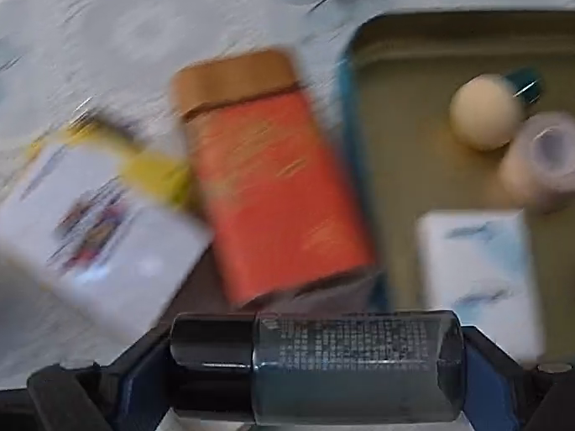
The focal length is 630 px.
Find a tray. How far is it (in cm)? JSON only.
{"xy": [519, 23], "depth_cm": 37.5}
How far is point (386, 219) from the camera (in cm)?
32.8
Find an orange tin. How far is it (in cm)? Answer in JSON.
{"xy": [274, 186], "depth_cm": 26.3}
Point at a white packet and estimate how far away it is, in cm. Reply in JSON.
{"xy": [485, 289], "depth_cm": 28.7}
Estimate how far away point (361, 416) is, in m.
0.13
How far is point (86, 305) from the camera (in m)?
0.24
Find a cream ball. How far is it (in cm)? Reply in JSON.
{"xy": [485, 112], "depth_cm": 33.5}
